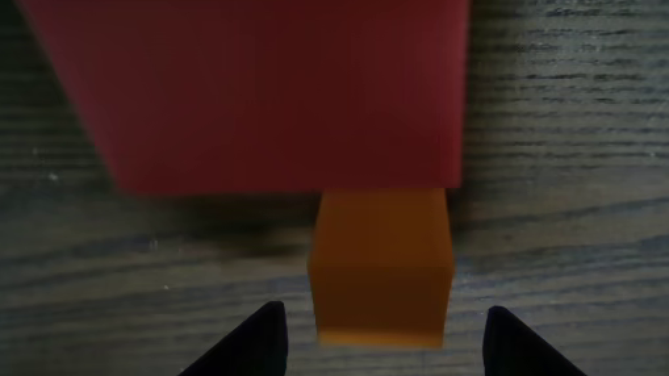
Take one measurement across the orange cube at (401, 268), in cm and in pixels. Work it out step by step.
Physical size: about 2.5 cm
Endpoints: (308, 268), (452, 268)
Size in pixels = 452 - 308 = 144 px
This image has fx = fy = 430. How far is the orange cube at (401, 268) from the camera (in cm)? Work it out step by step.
Distance from the camera = focal length * physical size / size in pixels = 430 * 2.5 / 144 = 7.5 cm
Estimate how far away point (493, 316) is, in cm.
8.8
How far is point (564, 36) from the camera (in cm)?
7.5
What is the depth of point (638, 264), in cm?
10.8
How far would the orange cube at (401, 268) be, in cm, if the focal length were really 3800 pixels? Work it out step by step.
Distance from the camera = focal length * physical size / size in pixels = 3800 * 2.5 / 144 = 66.0 cm
